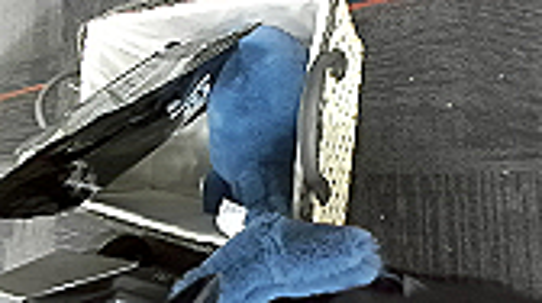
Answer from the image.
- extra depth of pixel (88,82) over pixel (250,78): 9.9cm.
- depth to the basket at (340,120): 34.4cm.
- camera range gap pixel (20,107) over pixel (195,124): 32.8cm.
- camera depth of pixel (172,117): 32.5cm.
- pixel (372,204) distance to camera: 39.5cm.
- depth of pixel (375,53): 41.1cm.
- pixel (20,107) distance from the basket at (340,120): 97.8cm.
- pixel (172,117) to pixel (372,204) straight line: 29.1cm.
